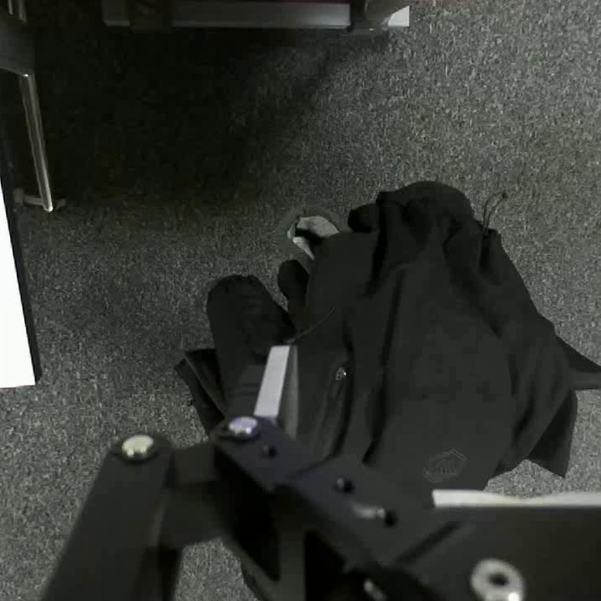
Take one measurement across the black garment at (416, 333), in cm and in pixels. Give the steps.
Real span ≈ 50.1 cm
Edges: (234, 276), (591, 388)
Span in pixels = √((591 - 234)² + (388 - 276)²) = 374 px
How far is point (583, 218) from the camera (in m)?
1.529
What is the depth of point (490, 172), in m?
1.425
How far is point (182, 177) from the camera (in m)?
1.250
